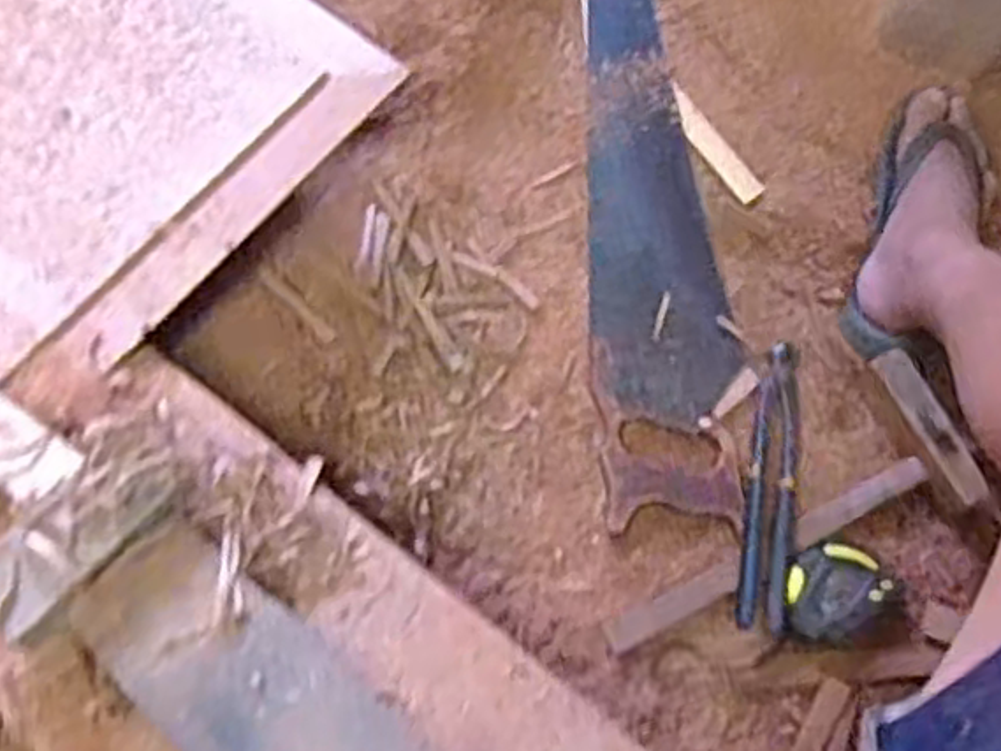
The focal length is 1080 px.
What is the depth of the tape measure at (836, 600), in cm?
80.7
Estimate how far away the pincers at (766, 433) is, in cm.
83.0
